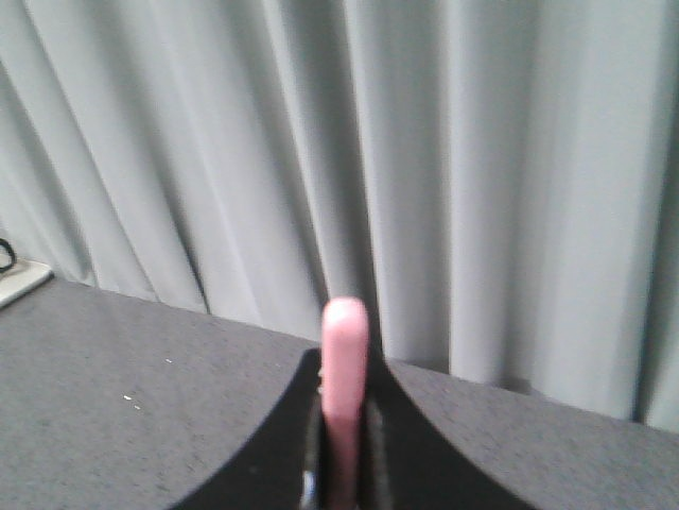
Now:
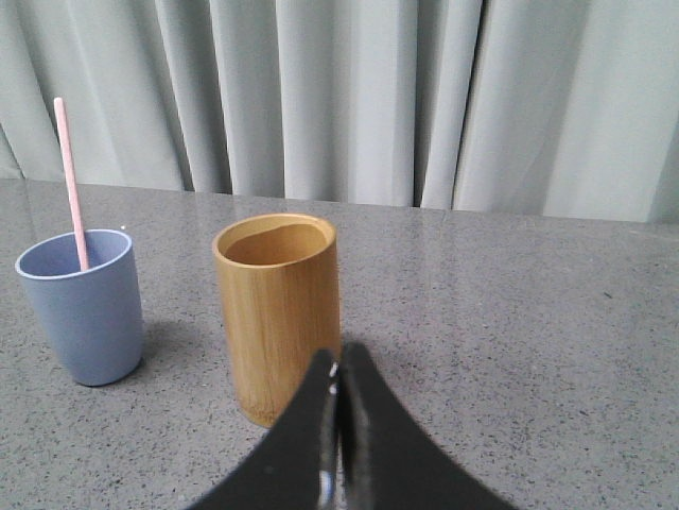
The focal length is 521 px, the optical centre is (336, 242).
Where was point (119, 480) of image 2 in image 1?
out of view
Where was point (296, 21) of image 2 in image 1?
[481, 180]
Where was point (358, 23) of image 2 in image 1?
[571, 186]
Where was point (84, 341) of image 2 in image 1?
out of view
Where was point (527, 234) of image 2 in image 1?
out of view
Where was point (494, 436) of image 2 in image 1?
out of view
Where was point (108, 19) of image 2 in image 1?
[246, 166]
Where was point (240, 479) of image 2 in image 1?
on the gripper
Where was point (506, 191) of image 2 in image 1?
out of view
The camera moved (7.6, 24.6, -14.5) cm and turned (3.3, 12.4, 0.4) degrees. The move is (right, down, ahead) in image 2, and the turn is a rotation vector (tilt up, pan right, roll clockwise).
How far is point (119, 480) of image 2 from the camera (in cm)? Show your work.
In image 1: out of view, so can't triangulate
Estimated depth ≈ 32.8 cm
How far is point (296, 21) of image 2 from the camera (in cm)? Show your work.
In image 1: (481, 180)
Lens distortion: small
Corrected for the turn = (481, 180) rotated by (-3.3, -12.4, -0.4) degrees = (364, 211)
Disparity in y = 211 - 21 = 190 px
Pixels from centre = 211 - 242 = -31 px
Depth = (focal length * move down - pixels from centre * move ahead) / disparity = (521 * 24.6 - (-31) * (-14.5)) / 190 = (12816.6 - 449.5) / 190 = 12367.1 / 190 = 65.1 cm
